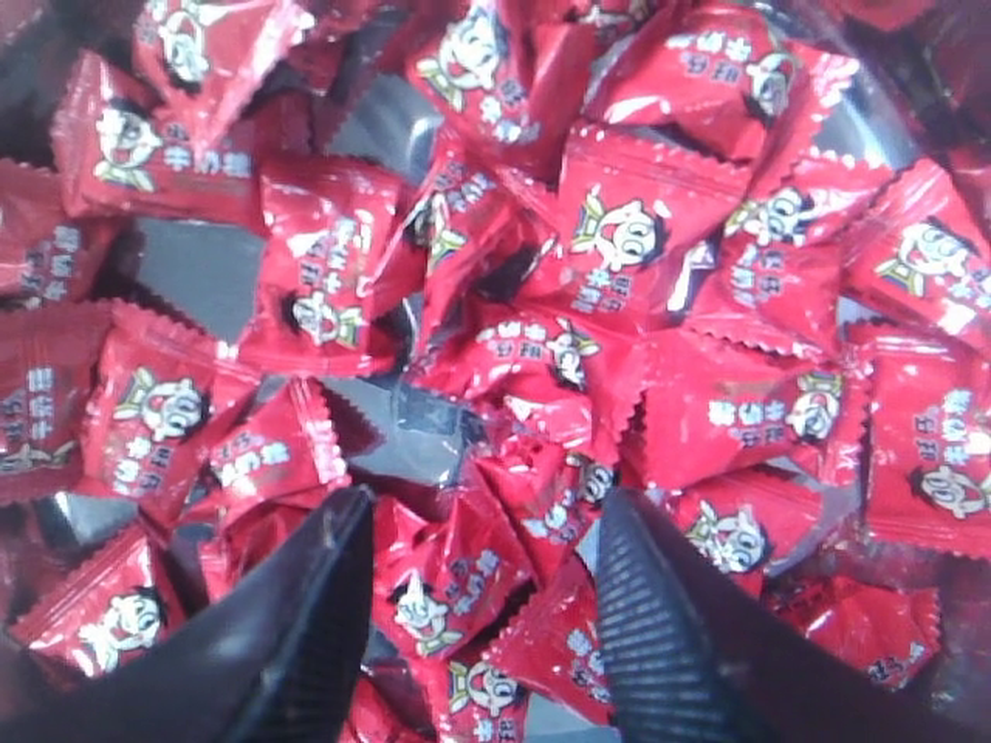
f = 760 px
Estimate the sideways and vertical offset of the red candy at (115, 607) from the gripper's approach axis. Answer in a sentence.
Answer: Move the gripper 7.6 cm to the left and 3.5 cm down.
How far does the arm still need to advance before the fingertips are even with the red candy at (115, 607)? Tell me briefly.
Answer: 2.8 cm.
